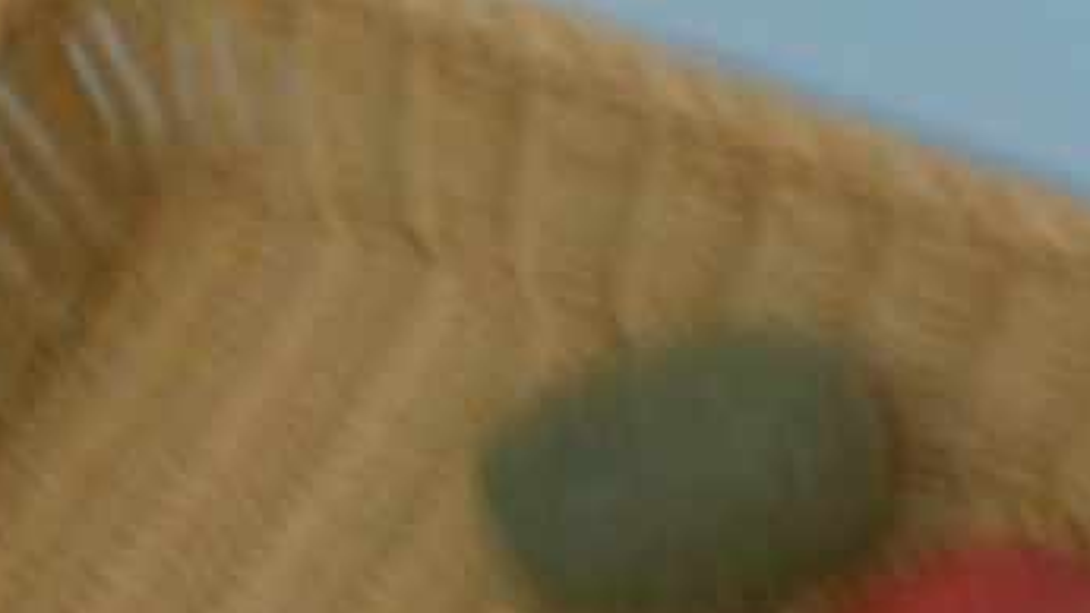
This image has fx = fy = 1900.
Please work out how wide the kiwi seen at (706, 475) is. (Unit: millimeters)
Around 48 mm.
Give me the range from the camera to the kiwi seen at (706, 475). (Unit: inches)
Around 13.0 in.
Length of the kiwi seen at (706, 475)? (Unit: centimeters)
Around 7.2 cm.
